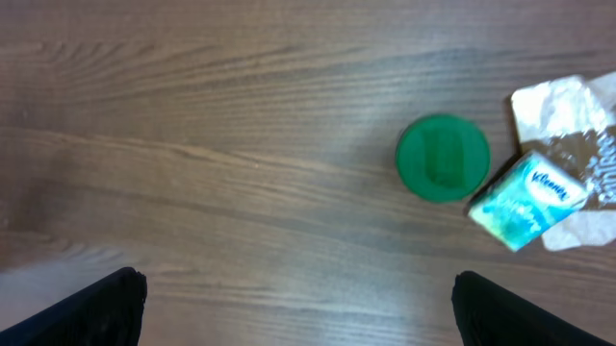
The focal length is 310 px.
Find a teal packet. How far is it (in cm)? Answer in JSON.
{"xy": [531, 200], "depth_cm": 25.5}
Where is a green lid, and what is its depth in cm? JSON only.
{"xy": [444, 149], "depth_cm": 22.6}
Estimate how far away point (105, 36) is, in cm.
39.4
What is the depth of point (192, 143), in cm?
38.2
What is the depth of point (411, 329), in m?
0.340
